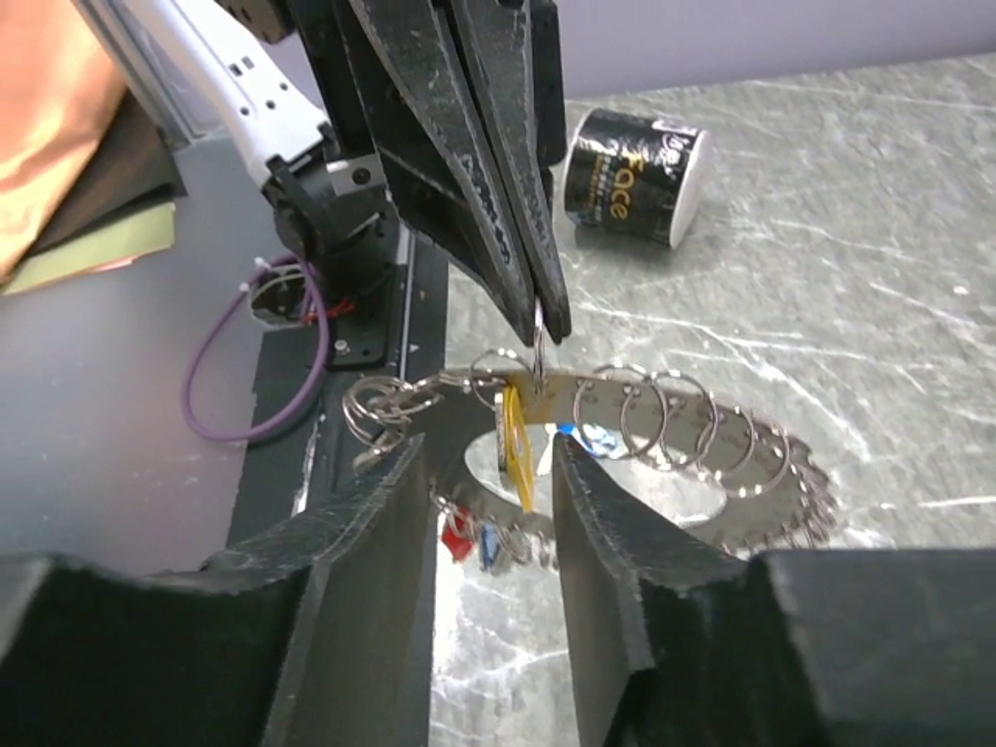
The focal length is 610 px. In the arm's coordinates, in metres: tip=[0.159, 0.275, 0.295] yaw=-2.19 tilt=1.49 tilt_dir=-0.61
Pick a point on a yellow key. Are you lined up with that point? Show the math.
Yellow key: pixel (514, 439)
Where the gripper would land, going straight down: (549, 659)
Gap right in the image ≈ 0.005 m (as if seen from straight overhead; perspective puts the point's pixel left of the landing spot)
Gap up in the image ≈ 0.006 m
Image right, in the arm's axes = (cos(yaw), sin(yaw)) = (cos(-2.19), sin(-2.19)) = (-0.580, -0.814)
Image up, in the arm's axes = (-sin(yaw), cos(yaw)) = (0.814, -0.580)
Move = gap right × image right + gap up × image up = 0.005 × (-0.580, -0.814) + 0.006 × (0.814, -0.580) = (0.002, -0.008) m
Goal = tip + move = (0.159, 0.275) + (0.002, -0.008) = (0.161, 0.267) m
Length of the move = √(0.002² + (-0.008)²) = 0.008 m
Lined up (within 0.02 m)? 0.008 < 0.02, so yes
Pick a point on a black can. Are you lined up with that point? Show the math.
Black can: pixel (638, 170)
Where the gripper would land, going straight down: (549, 659)
Gap right in the image ≈ 0.087 m
Gap up in the image ≈ 0.348 m
Image right, in the arm's axes = (cos(yaw), sin(yaw)) = (cos(-2.19), sin(-2.19)) = (-0.580, -0.814)
Image up, in the arm's axes = (-sin(yaw), cos(yaw)) = (0.814, -0.580)
Move = gap right × image right + gap up × image up = 0.087 × (-0.580, -0.814) + 0.348 × (0.814, -0.580) = (0.233, -0.273) m
Goal = tip + move = (0.159, 0.275) + (0.233, -0.273) = (0.392, 0.002) m
Length of the move = √(0.233² + (-0.273)²) = 0.359 m
Lined up (within 0.02 m)? 0.359 ≥ 0.02, so no
